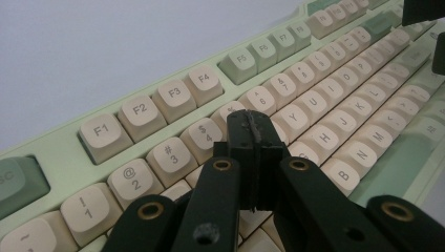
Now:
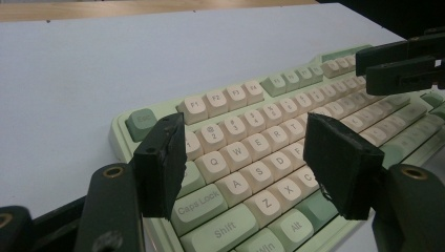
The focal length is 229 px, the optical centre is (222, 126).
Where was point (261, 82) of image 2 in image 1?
[219, 62]
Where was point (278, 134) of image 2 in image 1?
hidden
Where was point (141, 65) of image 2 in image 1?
[48, 54]
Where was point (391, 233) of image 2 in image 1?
on the gripper
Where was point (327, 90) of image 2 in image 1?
[318, 61]
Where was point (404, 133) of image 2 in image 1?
[429, 111]
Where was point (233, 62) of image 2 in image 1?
[186, 29]
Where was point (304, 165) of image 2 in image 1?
hidden
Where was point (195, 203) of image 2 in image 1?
out of view
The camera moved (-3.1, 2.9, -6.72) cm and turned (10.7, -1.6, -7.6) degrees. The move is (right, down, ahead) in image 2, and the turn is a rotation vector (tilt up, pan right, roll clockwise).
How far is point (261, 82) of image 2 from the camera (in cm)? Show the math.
Match in image 1: (219, 62)
Lens distortion: small
Corrected for the turn = (219, 62) rotated by (-10.7, 1.6, 7.6) degrees = (231, 107)
Shift in x = 231 - 261 = -30 px
Pixels from centre = 231 - 222 = 9 px
Depth = (focal length × move right - pixels from centre × move ahead) / shift = (229 × (-3.1) - 9 × (-6.72)) / (-30) = (-709.9 - (-60.48)) / (-30) = -649.42 / (-30) = 21.6 cm
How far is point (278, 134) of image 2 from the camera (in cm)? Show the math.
Match in image 1: hidden, so can't triangulate
Estimated depth ≈ 17.2 cm
